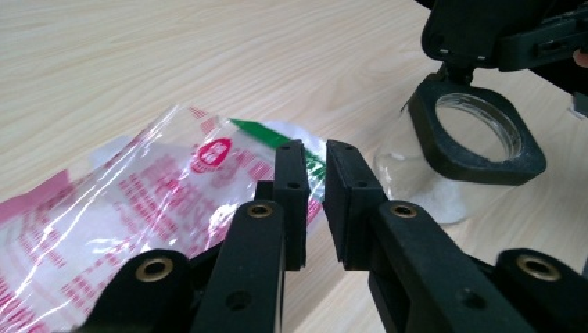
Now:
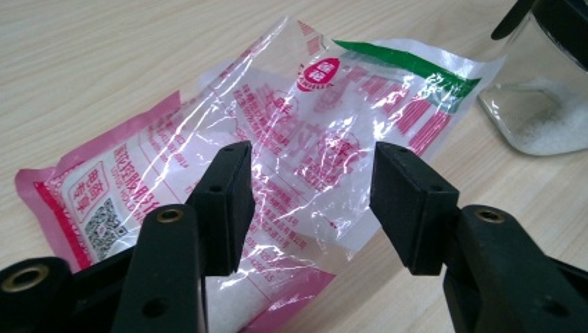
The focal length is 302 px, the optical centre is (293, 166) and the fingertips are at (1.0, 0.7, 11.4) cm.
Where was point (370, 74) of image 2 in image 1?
[257, 159]
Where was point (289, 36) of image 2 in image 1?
[181, 122]
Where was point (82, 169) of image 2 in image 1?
out of view
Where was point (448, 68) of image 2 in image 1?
[322, 158]
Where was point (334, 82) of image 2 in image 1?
[225, 165]
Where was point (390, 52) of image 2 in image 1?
[276, 136]
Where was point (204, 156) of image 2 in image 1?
[83, 251]
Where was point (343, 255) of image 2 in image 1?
out of view
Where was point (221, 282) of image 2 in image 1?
out of view
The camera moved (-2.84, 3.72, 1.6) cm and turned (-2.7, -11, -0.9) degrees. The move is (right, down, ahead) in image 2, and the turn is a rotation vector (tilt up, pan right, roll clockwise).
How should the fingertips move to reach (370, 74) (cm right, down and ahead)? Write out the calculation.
Match in image 1: (257, 159)
Lens distortion: small
Without the rotation = (257, 159) rotated by (2.7, 11, 0.9) degrees = (315, 145)
Disparity in y = 145 − 74 = 71 px
Pixels from centre = 145 − 166 = -21 px
Depth = (focal length × move down − pixels from centre × move ahead) / disparity = (302 × 3.72 − (-21) × 1.6) / 71 = (1123.44 − (-33.6)) / 71 = 1157.04 / 71 = 16.3 cm
Right of the camera = (x − centre x) × depth / focal length = (370 − 293) × 16.3 / 302 = 4.2 cm
Down from the camera = (y − centre y) × depth / focal length = (74 − 166) × 16.3 / 302 = -5.0 cm
From the fingertips = (right, down, depth) − fingertips = (4.2, -5.0, 16.3) − (1.0, 0.7, 11.4) = (3.2, -5.7, 4.9) cm
Would the fingertips close on that exact spot? no
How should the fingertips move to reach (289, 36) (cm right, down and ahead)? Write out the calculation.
Match in image 1: (181, 122)
Lens distortion: small
Without the rotation = (181, 122) rotated by (2.7, 11, 0.9) degrees = (243, 109)
Disparity in y = 109 − 36 = 73 px
Pixels from centre = 109 − 166 = -57 px
Depth = (focal length × move down − pixels from centre × move ahead) / disparity = (302 × 3.72 − (-57) × 1.6) / 73 = (1123.44 − (-91.2)) / 73 = 1214.64 / 73 = 16.6 cm
Right of the camera = (x − centre x) × depth / focal length = (289 − 293) × 16.6 / 302 = -0.2 cm
Down from the camera = (y − centre y) × depth / focal length = (36 − 166) × 16.6 / 302 = -7.1 cm
From the fingertips = (right, down, depth) − fingertips = (-0.2, -7.1, 16.6) − (1.0, 0.7, 11.4) = (-1.2, -7.8, 5.2) cm
Would the fingertips close on that exact spot? no
